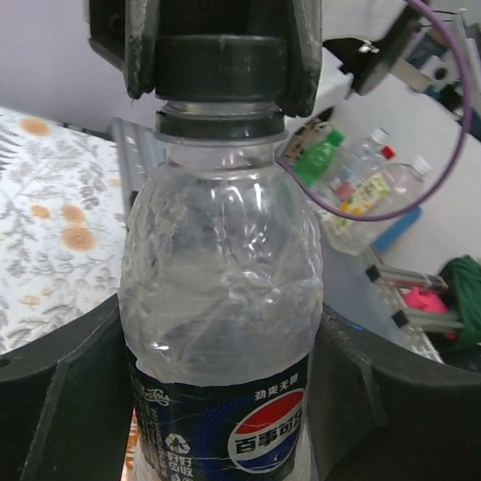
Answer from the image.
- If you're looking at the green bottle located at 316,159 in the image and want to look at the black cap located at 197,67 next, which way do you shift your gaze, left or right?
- Left.
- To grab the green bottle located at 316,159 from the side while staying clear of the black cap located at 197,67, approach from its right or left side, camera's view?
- Right.
